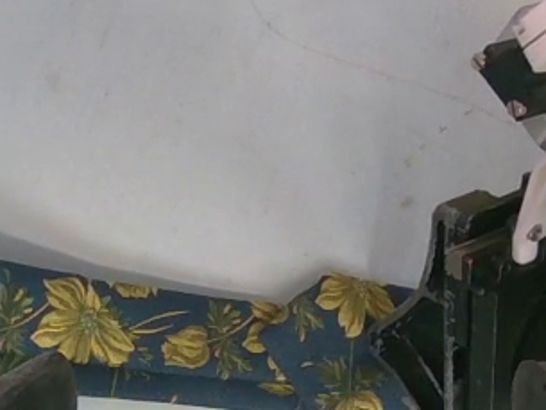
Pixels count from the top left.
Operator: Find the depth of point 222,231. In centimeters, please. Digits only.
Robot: 35.8
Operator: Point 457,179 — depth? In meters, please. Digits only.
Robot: 0.396
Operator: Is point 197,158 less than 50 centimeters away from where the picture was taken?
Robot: yes
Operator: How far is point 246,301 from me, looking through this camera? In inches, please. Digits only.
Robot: 13.5
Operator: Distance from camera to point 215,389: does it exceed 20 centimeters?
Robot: yes
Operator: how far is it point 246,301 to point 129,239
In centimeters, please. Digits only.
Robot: 5.9
